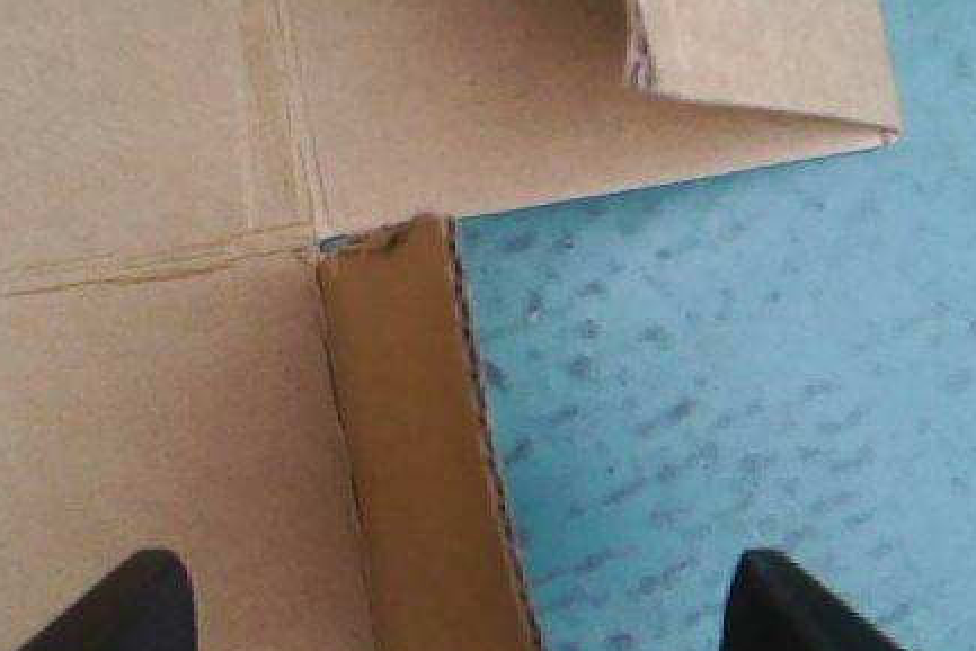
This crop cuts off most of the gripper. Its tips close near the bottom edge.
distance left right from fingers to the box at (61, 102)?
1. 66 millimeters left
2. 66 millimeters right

1

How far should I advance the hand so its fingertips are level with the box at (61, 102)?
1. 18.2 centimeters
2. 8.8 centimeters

2

